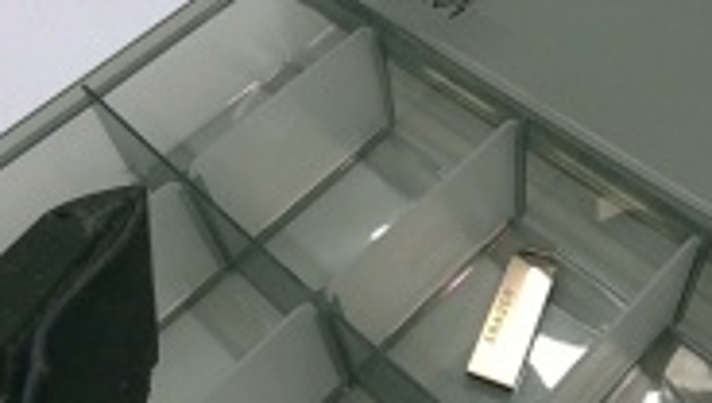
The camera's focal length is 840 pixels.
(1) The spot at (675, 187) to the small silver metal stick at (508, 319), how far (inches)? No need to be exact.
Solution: About 2 inches apart.
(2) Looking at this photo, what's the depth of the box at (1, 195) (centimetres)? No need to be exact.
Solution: It's 22 centimetres away.
